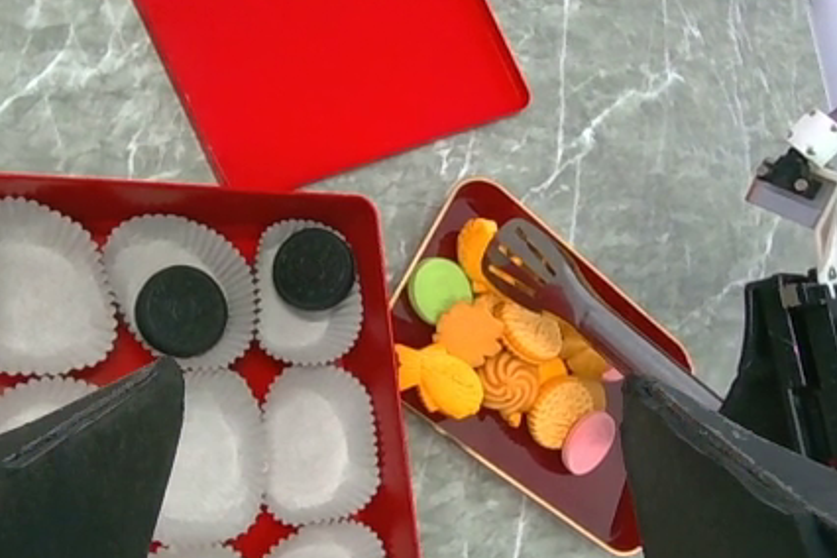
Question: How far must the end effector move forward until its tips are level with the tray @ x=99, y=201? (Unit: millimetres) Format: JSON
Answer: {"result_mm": 179}

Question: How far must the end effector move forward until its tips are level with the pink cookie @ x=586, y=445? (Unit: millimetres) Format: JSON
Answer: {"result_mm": 162}

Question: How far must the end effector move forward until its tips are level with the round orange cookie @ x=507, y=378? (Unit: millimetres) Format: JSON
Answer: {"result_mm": 180}

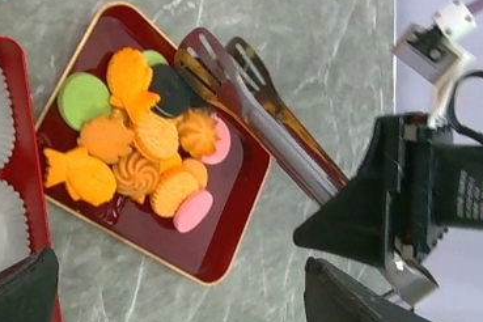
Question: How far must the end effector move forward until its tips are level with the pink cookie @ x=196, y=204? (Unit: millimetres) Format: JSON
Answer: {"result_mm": 213}

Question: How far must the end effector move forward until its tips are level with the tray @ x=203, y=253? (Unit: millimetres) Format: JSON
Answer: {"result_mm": 204}

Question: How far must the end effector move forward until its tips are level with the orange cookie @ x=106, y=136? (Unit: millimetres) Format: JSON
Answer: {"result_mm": 206}

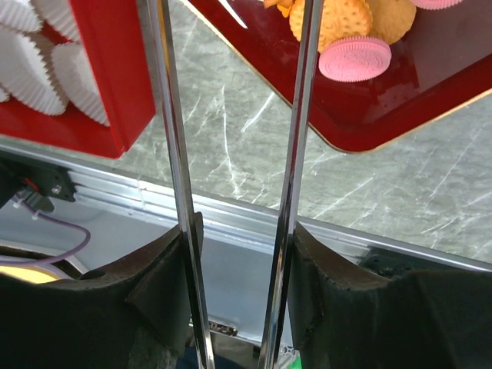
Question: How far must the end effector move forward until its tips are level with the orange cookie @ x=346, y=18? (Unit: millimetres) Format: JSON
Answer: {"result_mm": 100}

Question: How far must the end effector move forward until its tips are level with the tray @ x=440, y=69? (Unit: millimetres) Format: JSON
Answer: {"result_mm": 110}

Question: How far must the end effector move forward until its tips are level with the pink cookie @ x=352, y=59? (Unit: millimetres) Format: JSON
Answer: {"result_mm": 101}

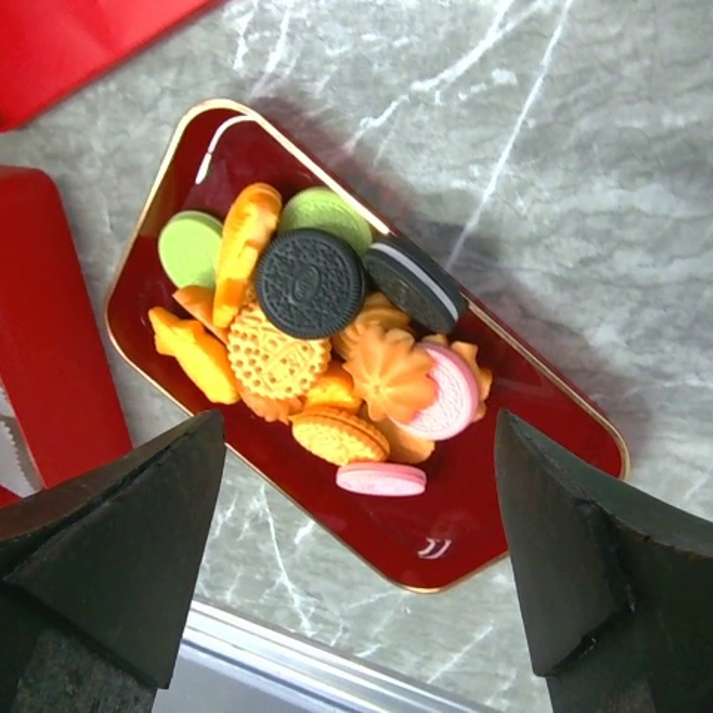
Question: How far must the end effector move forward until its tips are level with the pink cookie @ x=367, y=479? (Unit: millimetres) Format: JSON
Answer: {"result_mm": 54}

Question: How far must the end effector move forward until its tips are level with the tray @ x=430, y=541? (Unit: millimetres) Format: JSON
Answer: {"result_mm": 49}

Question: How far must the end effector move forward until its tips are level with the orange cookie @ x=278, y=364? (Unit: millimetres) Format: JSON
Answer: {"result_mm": 80}

